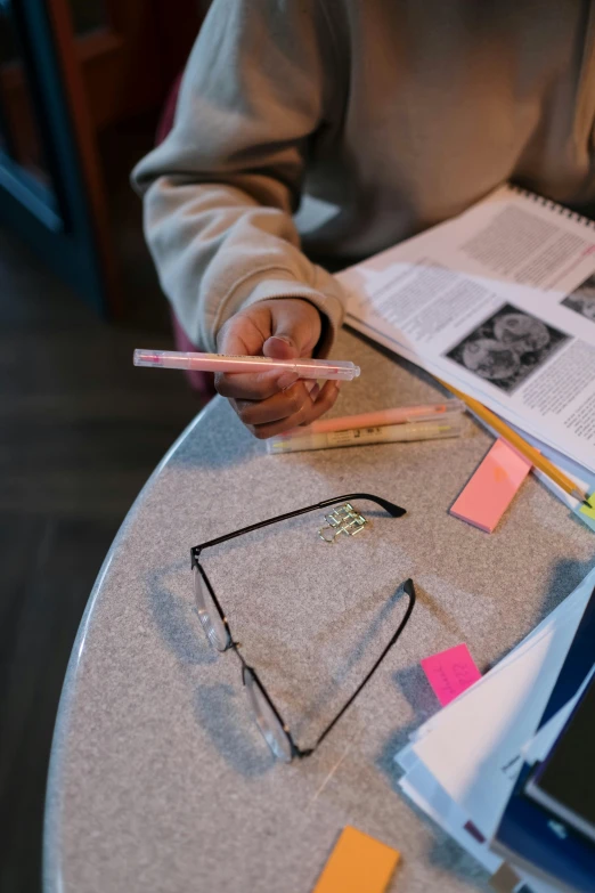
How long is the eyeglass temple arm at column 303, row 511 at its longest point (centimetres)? 13.3 centimetres.
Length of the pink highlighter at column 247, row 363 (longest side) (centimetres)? My estimate is 14.0 centimetres.
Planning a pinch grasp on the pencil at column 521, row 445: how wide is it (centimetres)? About 0.8 centimetres across.
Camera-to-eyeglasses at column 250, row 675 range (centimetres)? Its depth is about 55.6 centimetres.
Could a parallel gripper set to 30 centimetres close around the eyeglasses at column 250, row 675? yes
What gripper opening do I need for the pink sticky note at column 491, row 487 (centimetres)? I'd say 2.8 centimetres.
